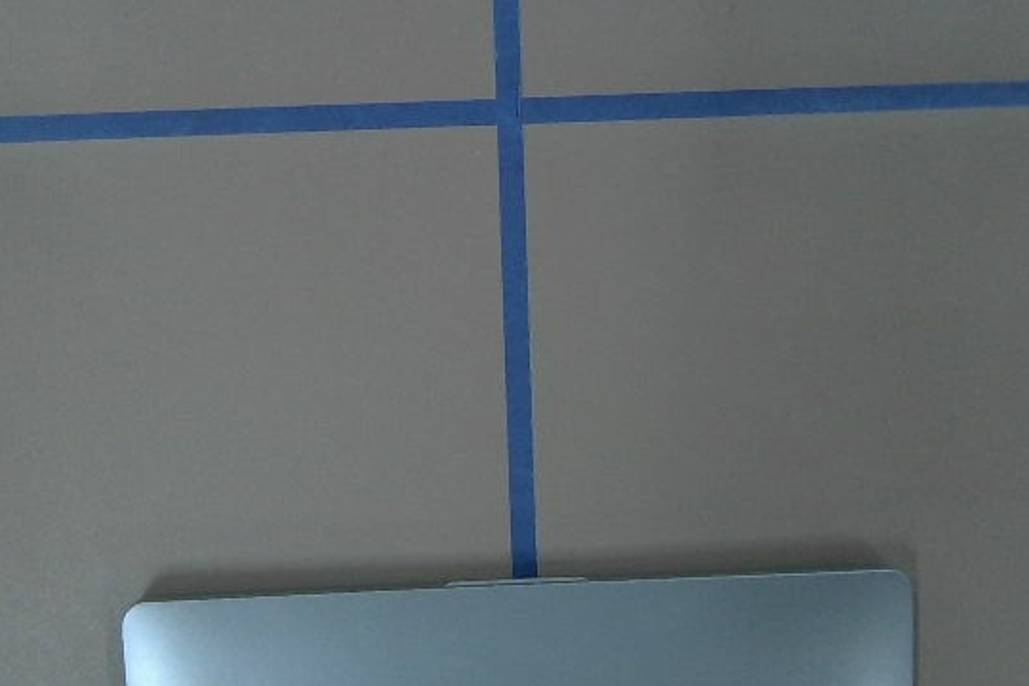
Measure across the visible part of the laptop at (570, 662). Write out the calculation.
Real size ~ 30.7 cm
Edges: (126, 662), (913, 662)
Size in the image = 913 - 126 = 787 px
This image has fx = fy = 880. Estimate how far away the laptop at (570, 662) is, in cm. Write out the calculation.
Distance = focal length * real size / size in the image = 880 * 30.7 / 787 = 34.3 cm
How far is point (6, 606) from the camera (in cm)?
35.3
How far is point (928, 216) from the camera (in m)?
0.34
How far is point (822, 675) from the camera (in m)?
0.34
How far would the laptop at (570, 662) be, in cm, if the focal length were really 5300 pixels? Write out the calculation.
Distance = focal length * real size / size in the image = 5300 * 30.7 / 787 = 206.7 cm
